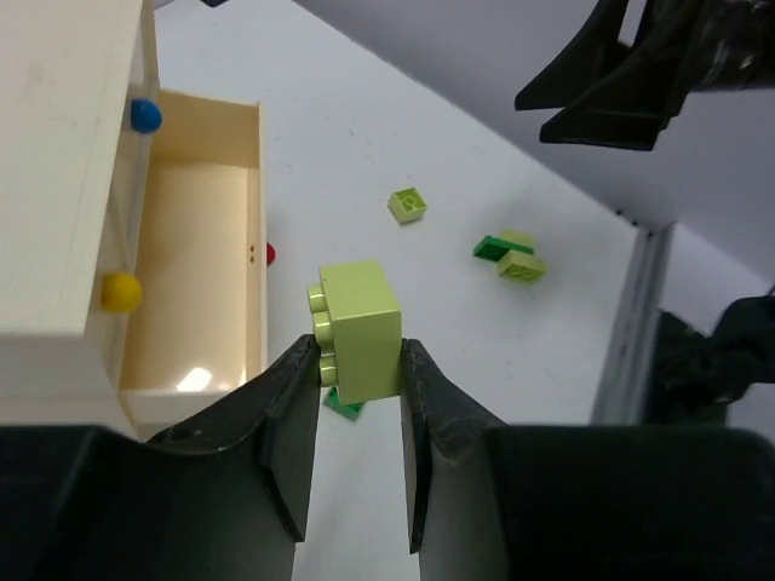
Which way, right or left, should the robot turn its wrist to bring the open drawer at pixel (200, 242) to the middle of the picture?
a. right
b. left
b. left
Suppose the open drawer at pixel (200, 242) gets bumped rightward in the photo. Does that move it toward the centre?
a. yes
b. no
a. yes
